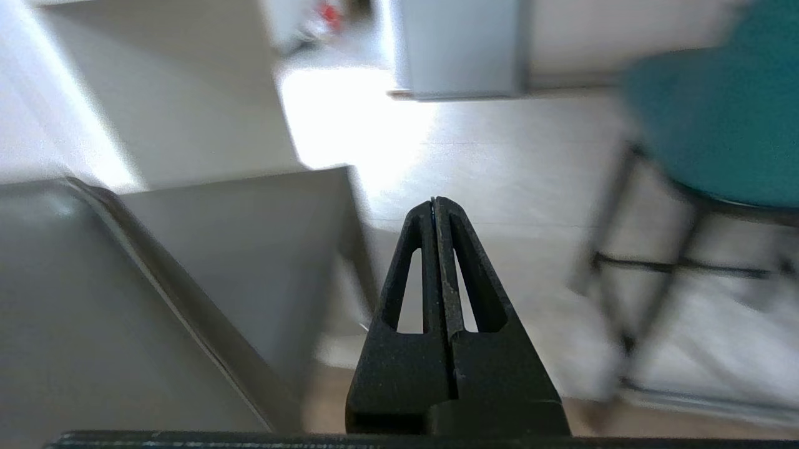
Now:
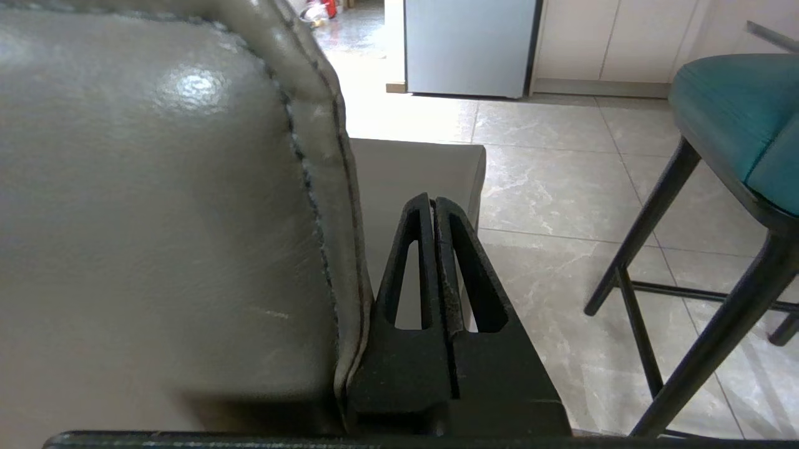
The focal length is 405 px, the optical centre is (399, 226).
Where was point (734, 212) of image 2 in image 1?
hidden
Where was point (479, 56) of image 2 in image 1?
[473, 61]
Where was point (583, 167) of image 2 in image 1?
[578, 157]
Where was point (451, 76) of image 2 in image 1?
[449, 78]
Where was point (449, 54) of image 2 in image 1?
[444, 63]
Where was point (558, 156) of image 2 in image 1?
[553, 149]
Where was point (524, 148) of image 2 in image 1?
[521, 144]
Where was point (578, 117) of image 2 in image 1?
[574, 109]
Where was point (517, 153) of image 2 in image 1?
[514, 150]
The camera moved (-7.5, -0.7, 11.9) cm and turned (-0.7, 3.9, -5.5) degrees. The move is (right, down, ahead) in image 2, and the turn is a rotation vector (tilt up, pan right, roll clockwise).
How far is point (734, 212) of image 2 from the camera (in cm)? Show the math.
Match in image 1: hidden, so can't triangulate
Depth by eye ≈ 132.9 cm
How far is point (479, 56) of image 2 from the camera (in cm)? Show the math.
Match in image 1: (473, 61)
Lens distortion: small
Without the rotation = (473, 61) rotated by (0.7, -3.9, 5.5) degrees = (461, 64)
Shift in x = 461 - 479 = -18 px
Pixels from centre = 461 - 399 = 62 px
Depth = (focal length × move right - pixels from centre × move ahead) / shift = (405 × (-7.5) - 62 × 11.9) / (-18) = (-3037.5 - 737.8) / (-18) = -3775.3 / (-18) = 209.7 cm
